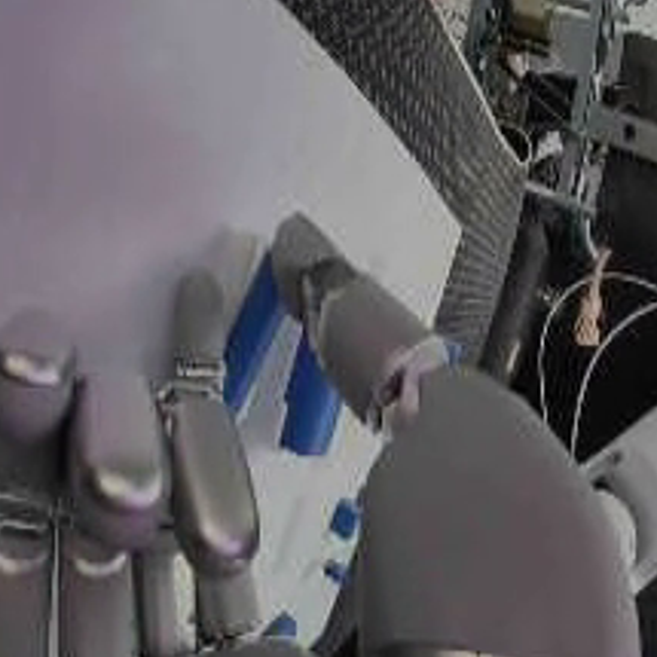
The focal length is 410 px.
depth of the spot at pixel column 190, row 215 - 11.9 centimeters
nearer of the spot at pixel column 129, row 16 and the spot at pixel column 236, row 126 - the spot at pixel column 129, row 16
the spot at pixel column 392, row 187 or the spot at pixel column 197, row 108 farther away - the spot at pixel column 392, row 187
